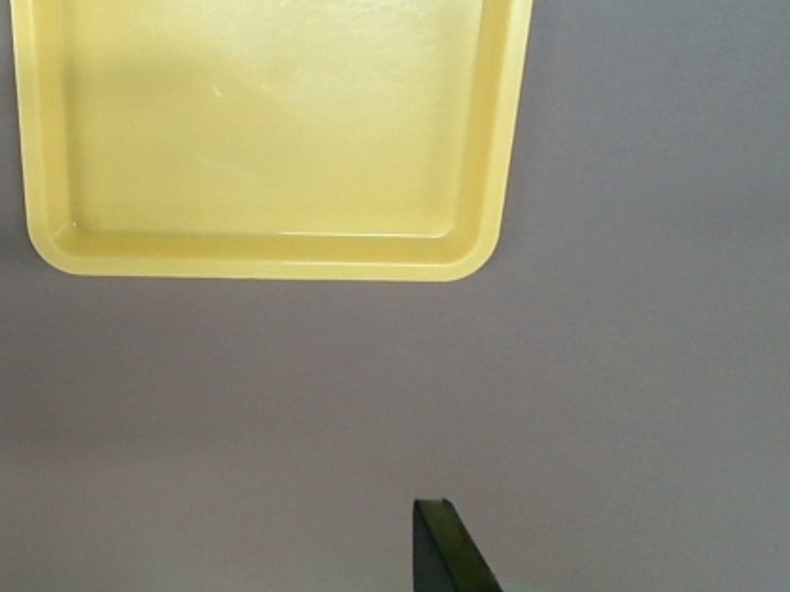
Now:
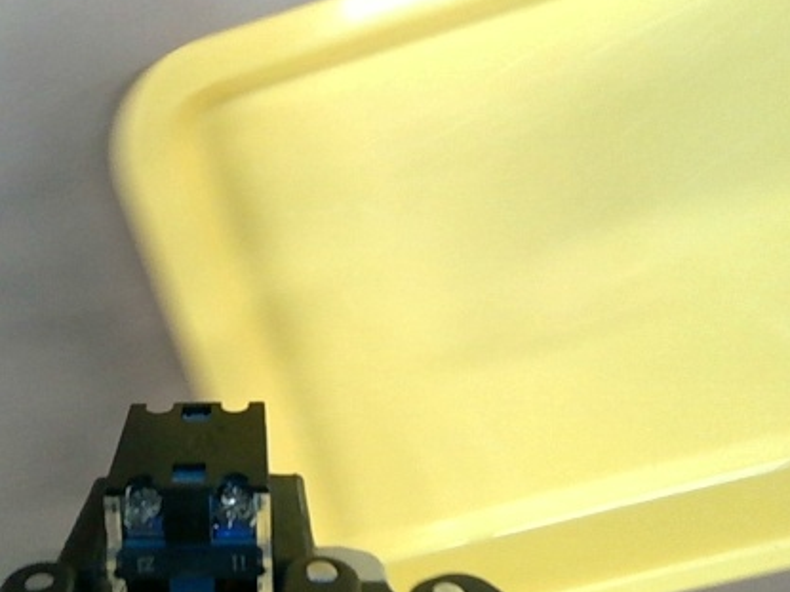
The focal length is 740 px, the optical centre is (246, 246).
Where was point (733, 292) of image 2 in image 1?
[319, 121]
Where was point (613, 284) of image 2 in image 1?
[257, 94]
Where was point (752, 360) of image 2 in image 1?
[323, 166]
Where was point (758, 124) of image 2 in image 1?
[347, 27]
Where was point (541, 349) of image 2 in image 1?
[211, 121]
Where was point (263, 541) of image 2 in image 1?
moved
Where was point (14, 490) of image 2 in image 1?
out of view
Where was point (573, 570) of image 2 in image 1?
[194, 255]
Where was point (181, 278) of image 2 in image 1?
out of view
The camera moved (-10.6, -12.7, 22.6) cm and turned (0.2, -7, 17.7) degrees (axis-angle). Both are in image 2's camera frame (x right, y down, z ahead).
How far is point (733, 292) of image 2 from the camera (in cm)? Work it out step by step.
Same point in image 1: (319, 121)
Lens distortion: small
Without the rotation = (319, 121) rotated by (-0.2, 7, -17.7) degrees = (368, 91)
Parallax in x = 368 − 733 = -365 px
Pixels from centre = 368 − 246 = 122 px
Depth = (focal length × move right − pixels from centre × move ahead) ÷ parallax = (740 × (-10.6) − 122 × 22.6) ÷ (-365) = (-7844 − 2757.2) ÷ (-365) = -10601.2 ÷ (-365) = 29.0 cm
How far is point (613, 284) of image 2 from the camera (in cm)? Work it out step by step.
Same point in image 1: (257, 94)
Lens distortion: small
Without the rotation = (257, 94) rotated by (-0.2, 7, -17.7) degrees = (300, 86)
Parallax in x = 300 − 613 = -313 px
Pixels from centre = 300 − 246 = 54 px
Depth = (focal length × move right − pixels from centre × move ahead) ÷ parallax = (740 × (-10.6) − 54 × 22.6) ÷ (-313) = (-7844 − 1220.4) ÷ (-313) = -9064.4 ÷ (-313) = 29.0 cm
